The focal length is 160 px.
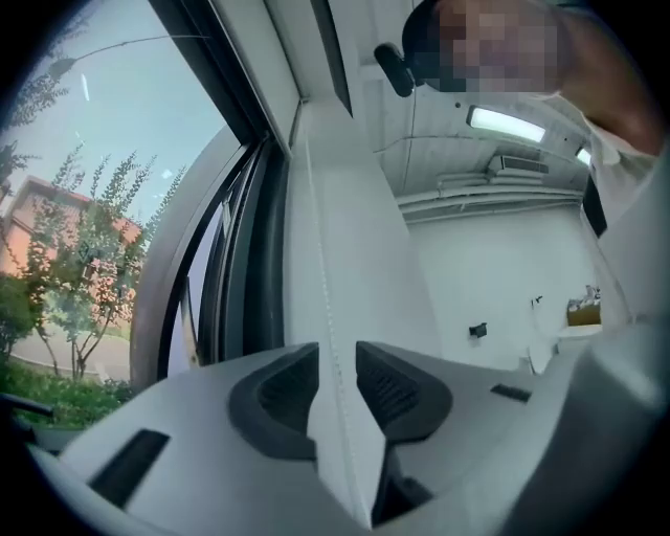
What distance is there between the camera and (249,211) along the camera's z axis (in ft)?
0.83

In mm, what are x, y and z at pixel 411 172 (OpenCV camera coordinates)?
(871, -1079, 1542)

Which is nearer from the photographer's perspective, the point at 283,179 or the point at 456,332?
the point at 283,179

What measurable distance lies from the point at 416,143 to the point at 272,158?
1609 millimetres

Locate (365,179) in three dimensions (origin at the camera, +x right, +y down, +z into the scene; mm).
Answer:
(65, -187, 311)

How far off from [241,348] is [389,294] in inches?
8.61

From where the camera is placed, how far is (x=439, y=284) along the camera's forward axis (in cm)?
162.3

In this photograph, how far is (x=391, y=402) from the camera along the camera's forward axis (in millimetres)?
64

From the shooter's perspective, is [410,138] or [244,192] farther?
[410,138]

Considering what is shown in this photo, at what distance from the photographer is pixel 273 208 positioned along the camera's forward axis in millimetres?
288

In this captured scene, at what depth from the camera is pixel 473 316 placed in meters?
1.39

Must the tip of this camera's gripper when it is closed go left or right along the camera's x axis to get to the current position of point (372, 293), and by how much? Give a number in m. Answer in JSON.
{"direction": "right", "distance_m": 0.046}

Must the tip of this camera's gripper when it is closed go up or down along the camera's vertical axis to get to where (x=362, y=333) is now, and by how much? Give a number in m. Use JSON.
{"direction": "down", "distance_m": 0.040}

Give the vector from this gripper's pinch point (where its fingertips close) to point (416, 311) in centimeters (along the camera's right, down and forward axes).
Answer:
(10.5, 1.0, 9.4)

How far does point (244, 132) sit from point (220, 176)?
0.478 ft

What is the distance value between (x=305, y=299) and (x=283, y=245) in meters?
0.12

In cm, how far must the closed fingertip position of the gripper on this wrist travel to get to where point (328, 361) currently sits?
12.7

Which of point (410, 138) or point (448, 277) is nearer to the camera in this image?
point (410, 138)

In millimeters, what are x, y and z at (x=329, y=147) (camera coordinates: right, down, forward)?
(-18, -346, 392)

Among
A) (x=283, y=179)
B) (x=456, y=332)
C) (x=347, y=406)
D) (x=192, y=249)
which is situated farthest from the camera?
(x=456, y=332)

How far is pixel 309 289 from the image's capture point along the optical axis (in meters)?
0.25

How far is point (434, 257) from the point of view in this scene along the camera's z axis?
174.6 centimetres

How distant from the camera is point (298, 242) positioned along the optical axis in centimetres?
28.8

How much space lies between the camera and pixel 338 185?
0.32 metres

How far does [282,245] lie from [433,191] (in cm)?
188.8

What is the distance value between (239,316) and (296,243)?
6.31 inches

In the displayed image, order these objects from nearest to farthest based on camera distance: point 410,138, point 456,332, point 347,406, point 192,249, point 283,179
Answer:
point 347,406
point 192,249
point 283,179
point 410,138
point 456,332
